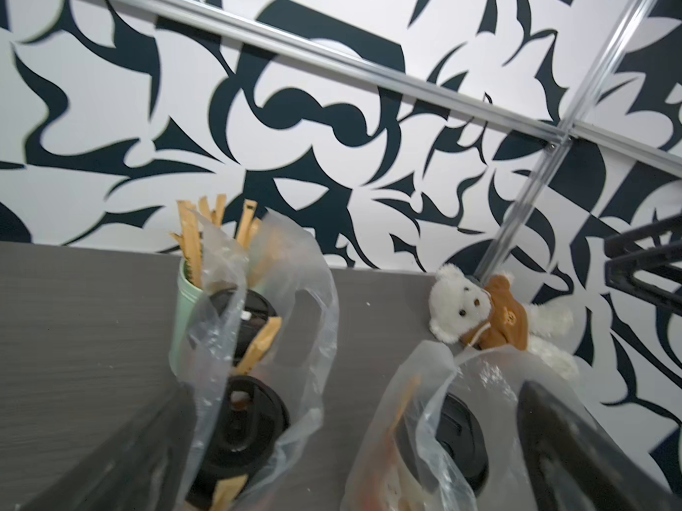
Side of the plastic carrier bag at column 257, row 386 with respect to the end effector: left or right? Left.
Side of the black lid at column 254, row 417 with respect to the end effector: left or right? Left.
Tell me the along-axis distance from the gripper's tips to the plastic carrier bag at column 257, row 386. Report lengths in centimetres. Approx. 10.5 cm.
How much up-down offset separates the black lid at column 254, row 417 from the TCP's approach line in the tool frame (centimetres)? 13.2 cm down.
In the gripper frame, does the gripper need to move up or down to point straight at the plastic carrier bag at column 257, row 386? Down.
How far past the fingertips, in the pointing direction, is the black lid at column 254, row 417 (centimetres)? Approx. 8.4 cm.
